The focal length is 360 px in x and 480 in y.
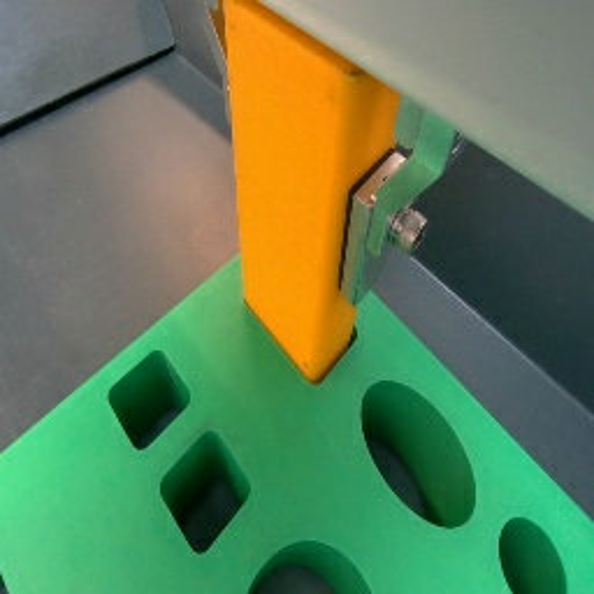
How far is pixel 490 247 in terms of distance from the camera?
0.797 feet

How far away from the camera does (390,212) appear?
0.107 metres

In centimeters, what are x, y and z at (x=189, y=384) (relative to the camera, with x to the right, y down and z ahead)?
(-4.4, 2.9, 15.9)

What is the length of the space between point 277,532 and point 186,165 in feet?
0.761

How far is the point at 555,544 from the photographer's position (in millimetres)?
140

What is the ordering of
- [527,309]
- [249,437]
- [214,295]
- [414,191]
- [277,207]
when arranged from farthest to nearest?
[527,309] > [214,295] > [249,437] > [277,207] > [414,191]

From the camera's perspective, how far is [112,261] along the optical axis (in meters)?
0.245

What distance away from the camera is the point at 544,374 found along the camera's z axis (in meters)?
0.241

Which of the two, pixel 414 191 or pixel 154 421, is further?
pixel 154 421

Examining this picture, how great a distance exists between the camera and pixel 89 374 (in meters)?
0.208

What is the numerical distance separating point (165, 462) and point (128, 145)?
0.229 metres

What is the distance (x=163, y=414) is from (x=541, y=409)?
23.2 cm

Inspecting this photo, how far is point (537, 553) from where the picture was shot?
14.8 centimetres

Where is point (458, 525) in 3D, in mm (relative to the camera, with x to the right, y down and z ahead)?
(75, 76, 160)

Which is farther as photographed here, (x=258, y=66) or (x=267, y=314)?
(x=267, y=314)

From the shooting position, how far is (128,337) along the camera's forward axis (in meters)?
0.221

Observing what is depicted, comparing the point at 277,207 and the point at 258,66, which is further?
the point at 277,207

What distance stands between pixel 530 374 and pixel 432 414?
0.120 meters

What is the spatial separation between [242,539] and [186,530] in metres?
0.058

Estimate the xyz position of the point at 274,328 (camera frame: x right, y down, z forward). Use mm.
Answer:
(-7, 11, 168)

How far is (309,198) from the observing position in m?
0.115

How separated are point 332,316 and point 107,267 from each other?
0.170 meters

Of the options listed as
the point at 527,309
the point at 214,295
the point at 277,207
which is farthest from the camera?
the point at 527,309
